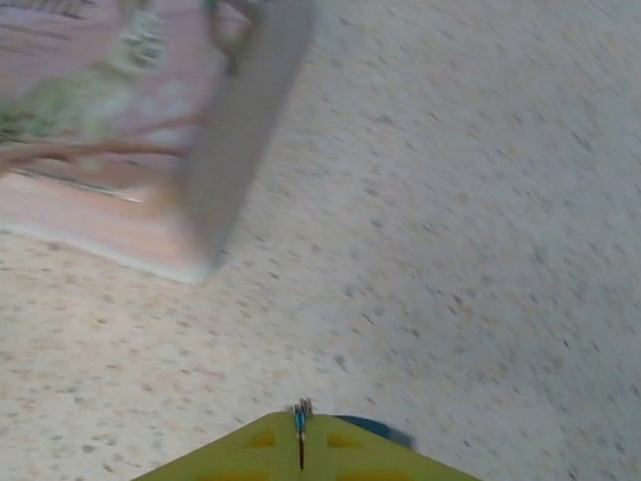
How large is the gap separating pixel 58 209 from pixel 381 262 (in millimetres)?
137

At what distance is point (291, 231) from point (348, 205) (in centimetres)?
3.1

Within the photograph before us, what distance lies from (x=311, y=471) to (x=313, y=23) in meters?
0.281

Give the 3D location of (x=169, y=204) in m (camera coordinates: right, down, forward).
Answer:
(-0.050, -0.012, 0.168)

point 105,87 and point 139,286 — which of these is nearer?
point 105,87

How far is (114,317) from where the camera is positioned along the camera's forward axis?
0.231 meters

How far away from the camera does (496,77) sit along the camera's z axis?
0.285m

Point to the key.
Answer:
[303, 418]

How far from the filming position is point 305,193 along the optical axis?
0.257 m

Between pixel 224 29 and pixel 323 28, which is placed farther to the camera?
pixel 323 28

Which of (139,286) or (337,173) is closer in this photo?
(139,286)

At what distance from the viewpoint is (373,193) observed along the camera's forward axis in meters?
0.256

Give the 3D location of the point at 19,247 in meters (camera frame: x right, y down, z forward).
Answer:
(-0.149, 0.004, 0.247)

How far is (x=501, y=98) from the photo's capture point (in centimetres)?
27.9

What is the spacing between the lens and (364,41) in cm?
29.9

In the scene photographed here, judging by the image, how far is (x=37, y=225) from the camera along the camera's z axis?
0.223 meters

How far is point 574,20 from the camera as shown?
30.2 cm

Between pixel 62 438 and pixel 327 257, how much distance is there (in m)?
0.138
